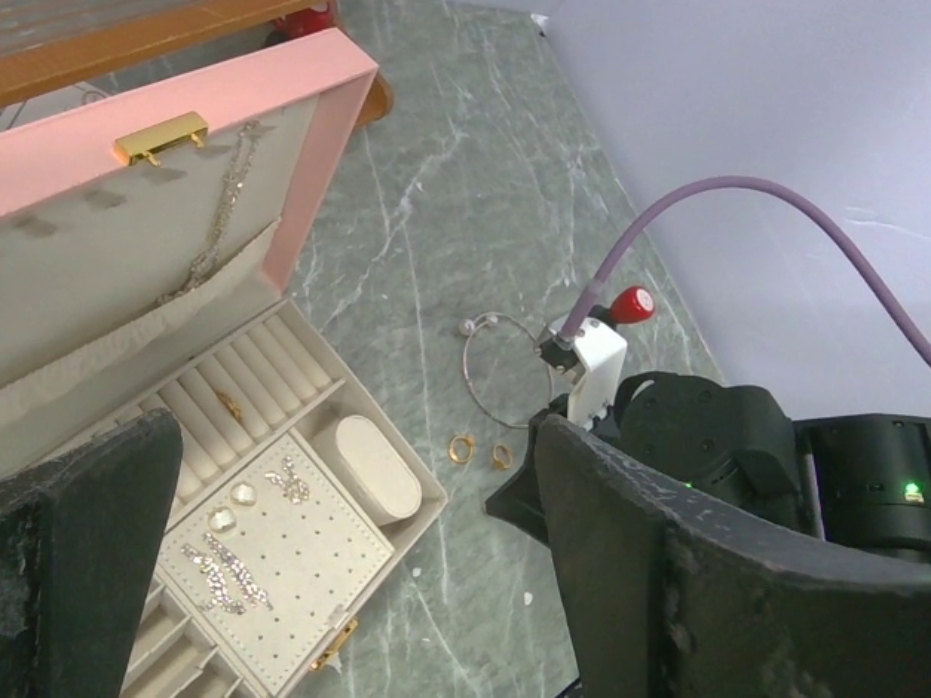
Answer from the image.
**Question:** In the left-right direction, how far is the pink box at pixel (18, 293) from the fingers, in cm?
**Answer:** 12.9 cm to the left.

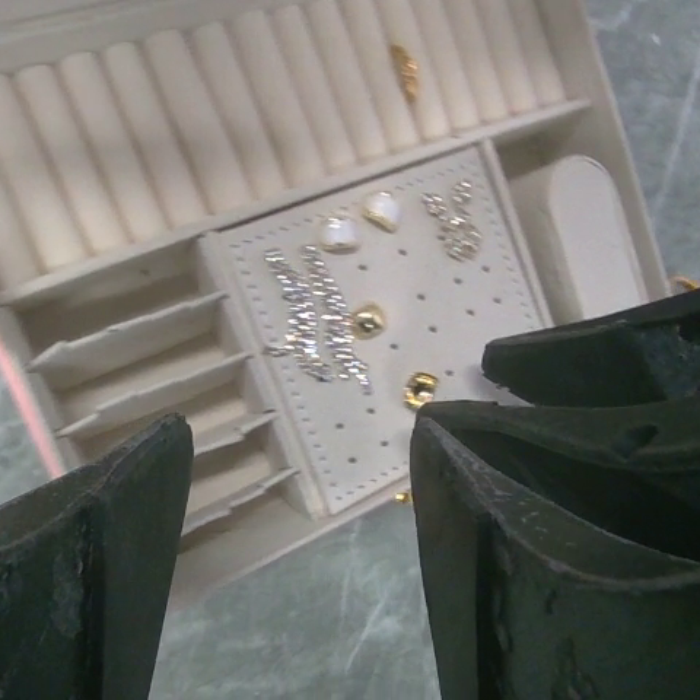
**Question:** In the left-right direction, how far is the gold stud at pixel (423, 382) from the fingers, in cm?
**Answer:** 3.9 cm to the right.

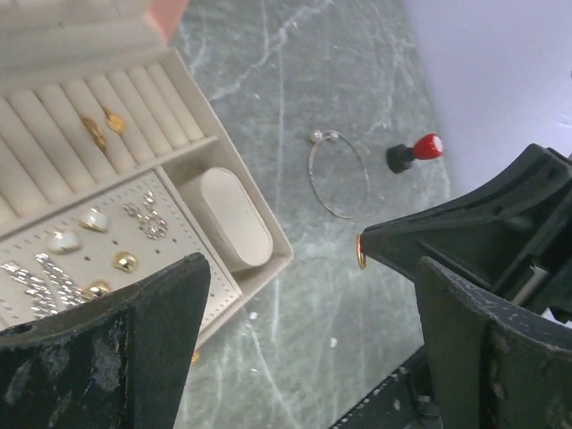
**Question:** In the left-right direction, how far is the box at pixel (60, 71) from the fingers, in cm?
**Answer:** 13.9 cm to the left.

